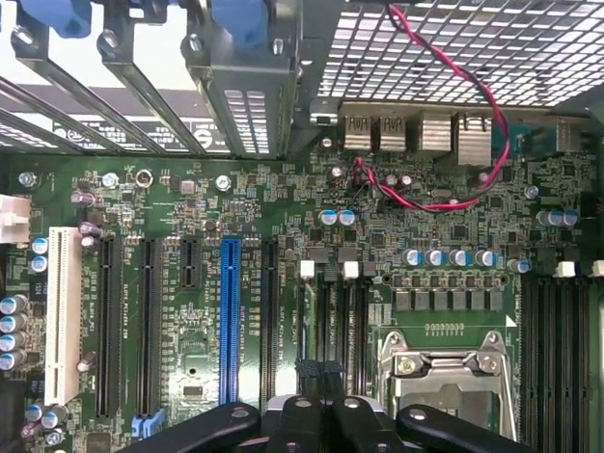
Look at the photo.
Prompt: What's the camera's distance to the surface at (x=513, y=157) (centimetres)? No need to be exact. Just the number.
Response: 21

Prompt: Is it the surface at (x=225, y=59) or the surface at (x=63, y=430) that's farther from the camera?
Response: surface at (x=63, y=430)

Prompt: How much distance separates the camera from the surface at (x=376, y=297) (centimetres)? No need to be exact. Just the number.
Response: 21

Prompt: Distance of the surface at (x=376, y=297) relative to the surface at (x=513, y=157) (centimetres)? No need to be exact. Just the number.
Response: 11

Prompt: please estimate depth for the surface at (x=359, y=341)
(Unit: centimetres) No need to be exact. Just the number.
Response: 20

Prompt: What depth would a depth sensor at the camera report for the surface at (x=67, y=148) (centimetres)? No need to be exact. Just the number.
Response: 19

